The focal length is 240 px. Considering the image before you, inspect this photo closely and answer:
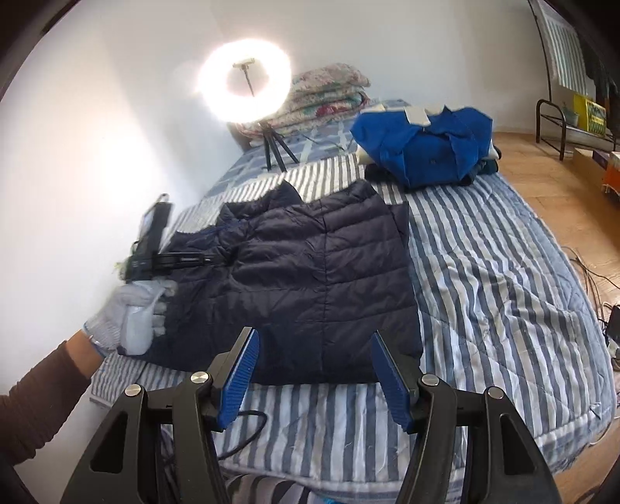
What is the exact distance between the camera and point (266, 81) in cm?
58.2

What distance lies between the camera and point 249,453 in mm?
203

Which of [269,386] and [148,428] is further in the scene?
[269,386]

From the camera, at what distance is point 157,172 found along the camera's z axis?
2.223 ft

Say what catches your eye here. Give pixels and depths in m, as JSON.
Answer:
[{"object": "navy puffer jacket", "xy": [310, 279], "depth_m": 0.288}, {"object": "bed", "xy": [484, 271], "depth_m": 0.244}]

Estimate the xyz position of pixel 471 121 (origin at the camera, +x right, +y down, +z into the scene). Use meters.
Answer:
(0.342, -0.320, 0.350)

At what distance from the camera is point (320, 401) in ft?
0.752

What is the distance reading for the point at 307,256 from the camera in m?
0.309

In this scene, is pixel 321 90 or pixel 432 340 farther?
pixel 321 90

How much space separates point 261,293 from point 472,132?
0.504m

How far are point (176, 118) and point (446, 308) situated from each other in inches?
45.31

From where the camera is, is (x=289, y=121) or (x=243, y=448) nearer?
(x=243, y=448)

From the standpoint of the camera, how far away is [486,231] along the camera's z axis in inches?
11.22

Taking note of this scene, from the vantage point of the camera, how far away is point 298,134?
107.6 cm

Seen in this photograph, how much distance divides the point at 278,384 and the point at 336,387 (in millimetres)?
63

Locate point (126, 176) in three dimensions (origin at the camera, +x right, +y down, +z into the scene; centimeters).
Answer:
(-60.5, -30.2, 55.2)

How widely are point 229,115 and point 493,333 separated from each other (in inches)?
34.48

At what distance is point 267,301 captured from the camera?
281mm
